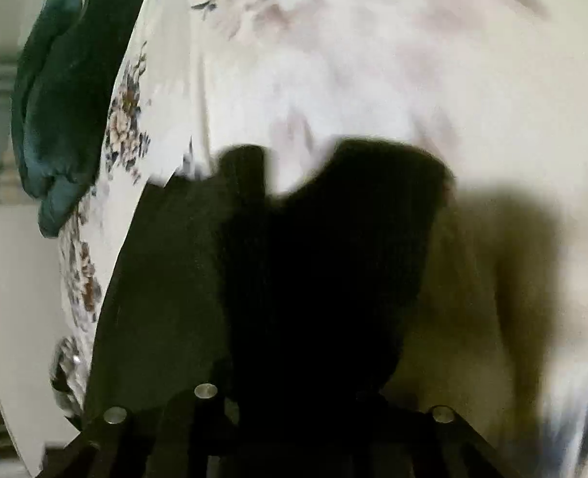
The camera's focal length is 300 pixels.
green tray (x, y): not in view
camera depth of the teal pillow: 35 cm
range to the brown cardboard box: brown cardboard box not found
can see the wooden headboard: no
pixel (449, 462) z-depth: 5 cm
